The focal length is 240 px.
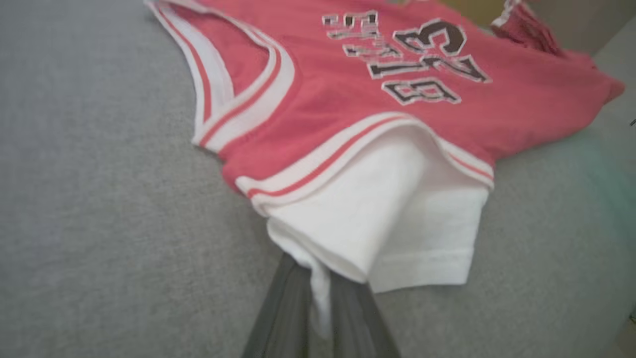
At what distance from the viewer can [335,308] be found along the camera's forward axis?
0.064 meters

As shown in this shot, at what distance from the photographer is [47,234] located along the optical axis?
3.34 inches

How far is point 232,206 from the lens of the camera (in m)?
0.109

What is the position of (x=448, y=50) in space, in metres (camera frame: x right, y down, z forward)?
(0.141, -0.151, 0.258)

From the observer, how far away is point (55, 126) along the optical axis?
0.108 meters

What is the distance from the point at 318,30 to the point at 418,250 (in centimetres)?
20.6

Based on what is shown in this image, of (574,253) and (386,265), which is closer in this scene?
(386,265)

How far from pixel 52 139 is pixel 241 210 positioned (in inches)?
3.62

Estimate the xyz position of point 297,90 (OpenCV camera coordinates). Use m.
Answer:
(-0.012, -0.059, 0.143)

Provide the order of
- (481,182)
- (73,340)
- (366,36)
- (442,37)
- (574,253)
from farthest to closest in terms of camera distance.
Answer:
1. (442,37)
2. (366,36)
3. (574,253)
4. (481,182)
5. (73,340)

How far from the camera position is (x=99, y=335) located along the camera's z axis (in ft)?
0.247

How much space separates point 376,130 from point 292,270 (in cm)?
6.5

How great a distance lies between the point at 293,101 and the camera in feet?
0.428

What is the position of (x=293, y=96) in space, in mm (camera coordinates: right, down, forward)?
(-14, -53, 137)

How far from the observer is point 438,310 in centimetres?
11.2

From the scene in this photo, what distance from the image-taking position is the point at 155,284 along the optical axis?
8.7 centimetres

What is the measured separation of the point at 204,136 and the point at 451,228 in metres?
0.131

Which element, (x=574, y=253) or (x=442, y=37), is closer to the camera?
(x=574, y=253)

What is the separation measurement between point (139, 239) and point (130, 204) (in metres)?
0.017

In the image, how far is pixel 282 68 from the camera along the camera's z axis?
15.6cm

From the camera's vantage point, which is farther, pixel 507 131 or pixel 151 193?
pixel 507 131

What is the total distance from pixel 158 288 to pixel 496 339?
153 millimetres

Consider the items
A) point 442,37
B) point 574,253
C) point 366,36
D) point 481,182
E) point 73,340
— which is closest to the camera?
point 73,340
